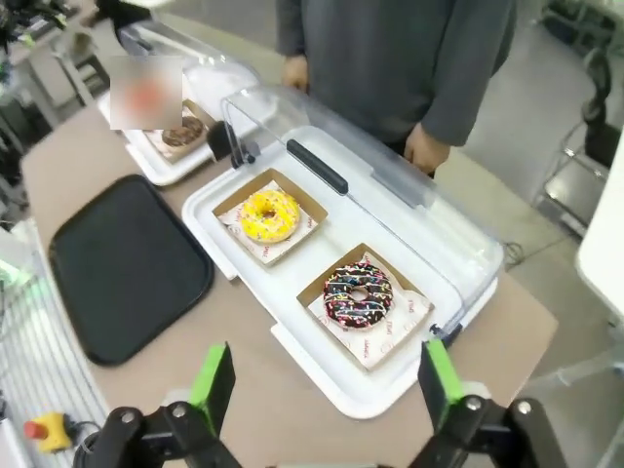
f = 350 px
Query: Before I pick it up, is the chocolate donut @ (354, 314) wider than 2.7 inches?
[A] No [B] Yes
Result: B
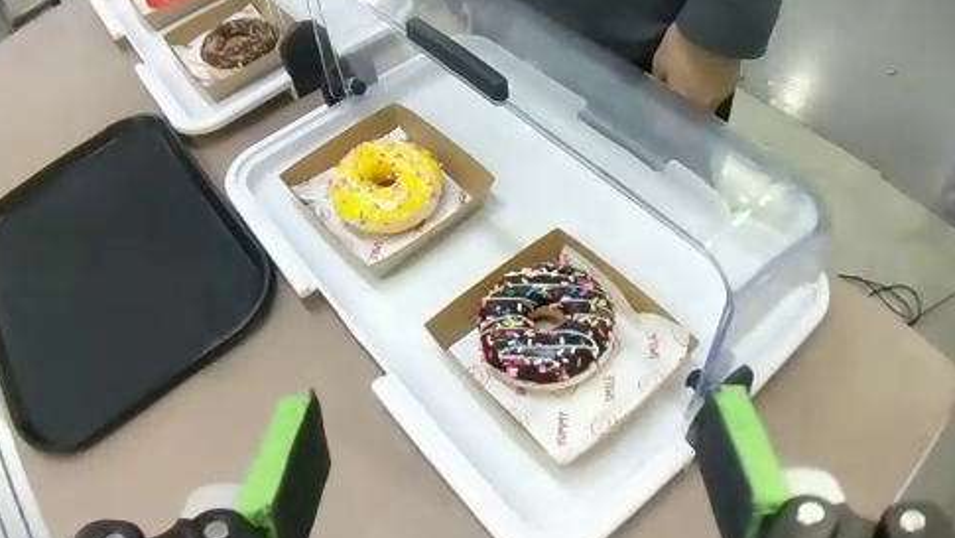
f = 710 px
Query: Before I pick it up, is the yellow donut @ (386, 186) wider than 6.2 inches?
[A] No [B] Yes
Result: A
